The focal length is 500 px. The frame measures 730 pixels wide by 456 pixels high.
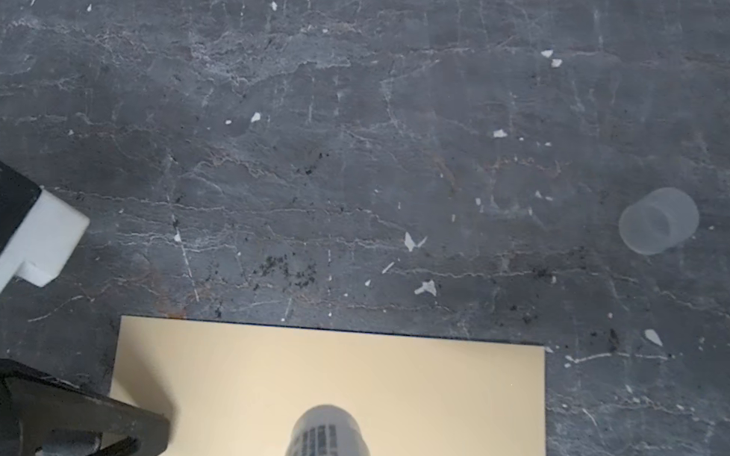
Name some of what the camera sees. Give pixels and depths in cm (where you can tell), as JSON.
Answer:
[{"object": "small translucent cap", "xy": [657, 219], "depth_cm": 25.5}, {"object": "glue stick", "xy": [325, 454]}]

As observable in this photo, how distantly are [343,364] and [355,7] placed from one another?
0.641ft

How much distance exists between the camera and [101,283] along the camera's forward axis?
0.267 metres

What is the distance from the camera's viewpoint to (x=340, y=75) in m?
0.294

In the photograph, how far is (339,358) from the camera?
0.830 ft

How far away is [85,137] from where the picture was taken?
290mm

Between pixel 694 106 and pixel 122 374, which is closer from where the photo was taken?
pixel 122 374

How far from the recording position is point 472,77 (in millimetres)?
290

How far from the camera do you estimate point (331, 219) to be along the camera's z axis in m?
0.272

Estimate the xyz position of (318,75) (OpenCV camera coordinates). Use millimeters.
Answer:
(-29, -83, 294)

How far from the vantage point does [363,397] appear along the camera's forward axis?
0.248 meters

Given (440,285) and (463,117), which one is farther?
(463,117)

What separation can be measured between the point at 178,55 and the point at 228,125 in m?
0.056

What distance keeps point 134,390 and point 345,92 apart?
190 mm

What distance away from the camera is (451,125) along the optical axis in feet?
0.930

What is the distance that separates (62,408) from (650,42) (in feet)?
1.114

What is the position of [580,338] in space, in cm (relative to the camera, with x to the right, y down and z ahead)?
(10.6, 5.2, 25.3)

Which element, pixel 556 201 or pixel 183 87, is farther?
pixel 183 87
